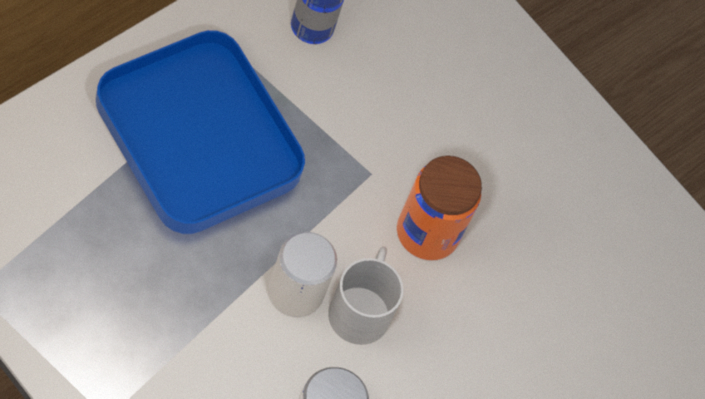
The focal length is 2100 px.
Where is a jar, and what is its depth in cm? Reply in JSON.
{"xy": [439, 208], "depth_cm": 266.6}
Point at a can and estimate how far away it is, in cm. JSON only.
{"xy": [303, 273], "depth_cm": 263.4}
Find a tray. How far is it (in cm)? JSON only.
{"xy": [199, 131], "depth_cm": 281.9}
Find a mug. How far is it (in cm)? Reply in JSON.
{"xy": [366, 300], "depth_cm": 275.0}
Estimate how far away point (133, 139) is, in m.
2.797
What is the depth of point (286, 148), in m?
2.831
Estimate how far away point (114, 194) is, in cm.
275.9
